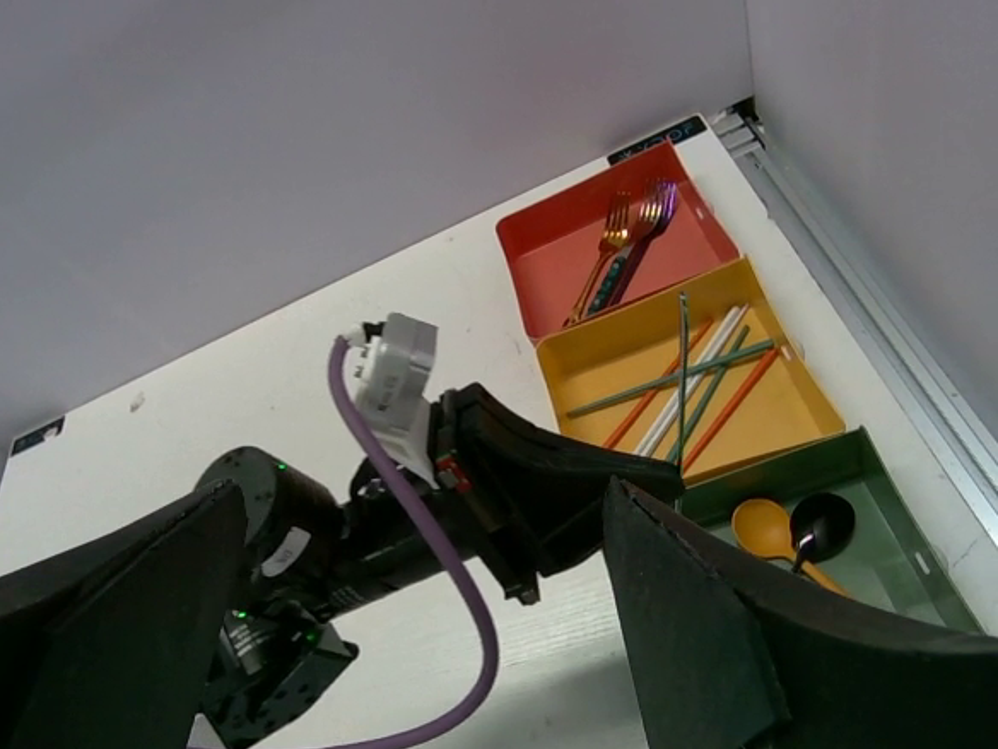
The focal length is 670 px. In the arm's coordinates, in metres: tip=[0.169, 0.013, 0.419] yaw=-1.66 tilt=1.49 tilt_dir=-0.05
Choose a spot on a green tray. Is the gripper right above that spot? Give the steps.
Green tray: at (889, 572)
Going straight down, the gripper lands at: (701, 747)
Error right in the image ≈ 0.147 m
Error up in the image ≈ 0.101 m
Image right, in the arm's axes = (cos(yaw), sin(yaw)) = (cos(-1.66), sin(-1.66)) = (-0.089, -0.996)
Image up, in the arm's axes = (-sin(yaw), cos(yaw)) = (0.996, -0.089)
Move = error right × image right + error up × image up = 0.147 × (-0.089, -0.996) + 0.101 × (0.996, -0.089) = (0.088, -0.155) m
New position = tip + move = (0.169, 0.013) + (0.088, -0.155) = (0.257, -0.142) m
Length of the move = √(0.088² + (-0.155)²) = 0.178 m
Lined up (within 0.02 m)? 0.178 ≥ 0.02, so no
